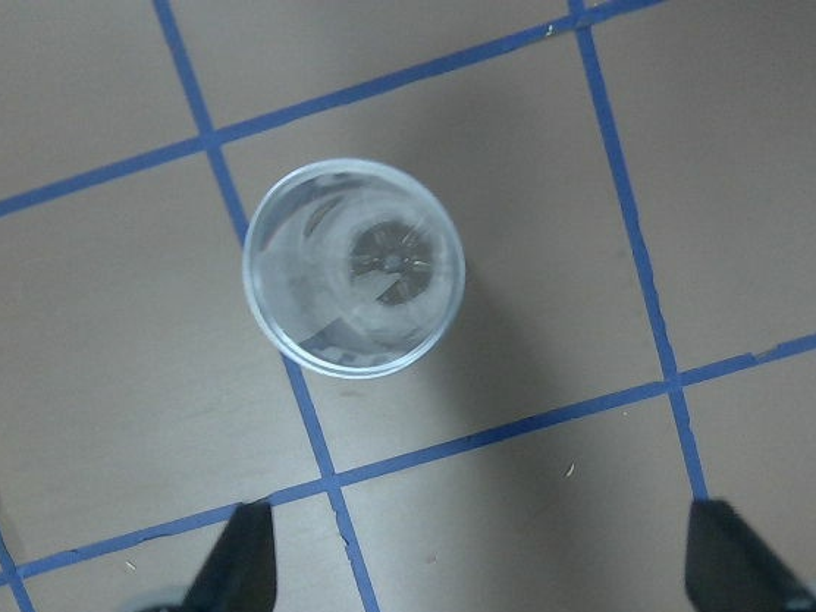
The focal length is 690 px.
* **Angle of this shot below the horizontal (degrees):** 84
